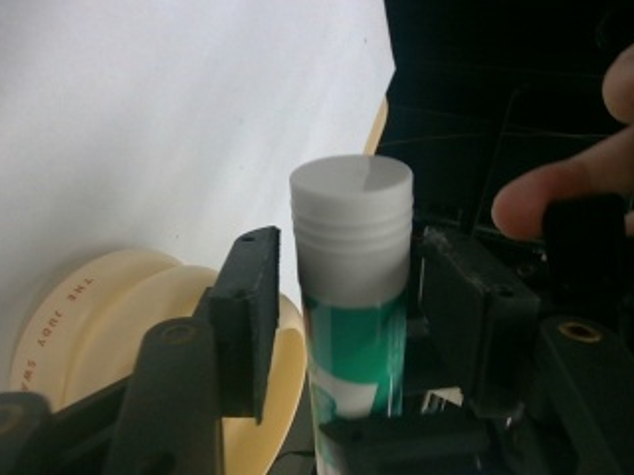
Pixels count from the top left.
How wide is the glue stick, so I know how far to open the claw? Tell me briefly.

I'd estimate 2.3 centimetres.

